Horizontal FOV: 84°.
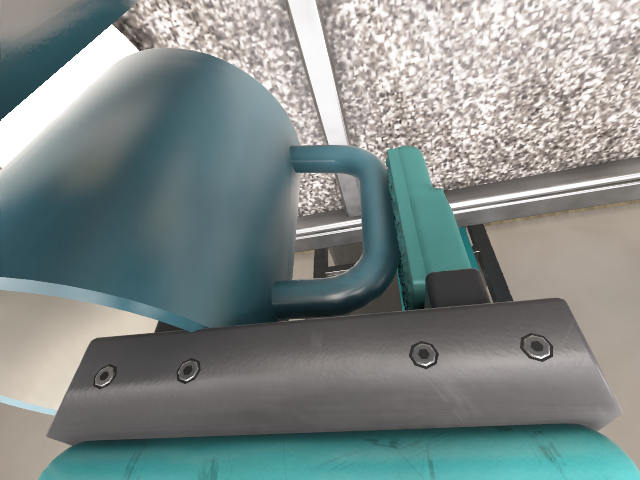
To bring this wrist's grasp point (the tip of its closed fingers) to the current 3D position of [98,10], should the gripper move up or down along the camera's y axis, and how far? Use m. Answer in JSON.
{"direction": "up", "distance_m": 0.019}

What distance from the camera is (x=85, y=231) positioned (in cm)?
7.2

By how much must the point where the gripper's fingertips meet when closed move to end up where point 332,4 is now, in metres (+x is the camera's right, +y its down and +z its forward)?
(0.009, -0.212, 0.212)

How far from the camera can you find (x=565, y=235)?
1713 millimetres

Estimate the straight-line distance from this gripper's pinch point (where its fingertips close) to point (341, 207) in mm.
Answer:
414

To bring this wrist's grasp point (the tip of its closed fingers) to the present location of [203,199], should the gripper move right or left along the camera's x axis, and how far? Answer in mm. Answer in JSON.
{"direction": "left", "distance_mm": 32}

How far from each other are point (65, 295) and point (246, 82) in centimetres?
10.1

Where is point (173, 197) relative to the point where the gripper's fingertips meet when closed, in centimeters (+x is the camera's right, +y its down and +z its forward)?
(-3.8, 0.4, -4.5)

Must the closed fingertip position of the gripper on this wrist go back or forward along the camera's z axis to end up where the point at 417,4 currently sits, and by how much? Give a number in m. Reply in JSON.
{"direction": "forward", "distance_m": 0.210}

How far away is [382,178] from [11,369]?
0.139 meters

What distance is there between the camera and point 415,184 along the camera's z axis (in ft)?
0.323

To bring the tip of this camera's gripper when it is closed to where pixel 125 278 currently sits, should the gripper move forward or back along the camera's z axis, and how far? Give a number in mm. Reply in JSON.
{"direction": "back", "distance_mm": 62}

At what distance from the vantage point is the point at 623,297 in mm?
1461

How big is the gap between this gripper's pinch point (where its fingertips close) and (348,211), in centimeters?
39.3

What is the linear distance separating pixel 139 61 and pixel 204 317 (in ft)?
0.336

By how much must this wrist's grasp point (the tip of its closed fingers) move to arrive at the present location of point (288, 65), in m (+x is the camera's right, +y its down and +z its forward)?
(-0.037, -0.175, 0.255)

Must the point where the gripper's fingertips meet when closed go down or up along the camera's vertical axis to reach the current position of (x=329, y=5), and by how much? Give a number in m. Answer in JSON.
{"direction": "up", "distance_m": 0.212}

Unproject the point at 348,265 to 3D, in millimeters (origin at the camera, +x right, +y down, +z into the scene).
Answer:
(88, 79, 1101)

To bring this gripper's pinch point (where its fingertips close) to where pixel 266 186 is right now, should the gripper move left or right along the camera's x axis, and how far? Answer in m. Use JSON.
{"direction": "left", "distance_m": 0.020}

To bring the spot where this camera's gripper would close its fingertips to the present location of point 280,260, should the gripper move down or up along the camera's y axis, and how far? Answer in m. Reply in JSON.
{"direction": "down", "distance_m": 0.020}
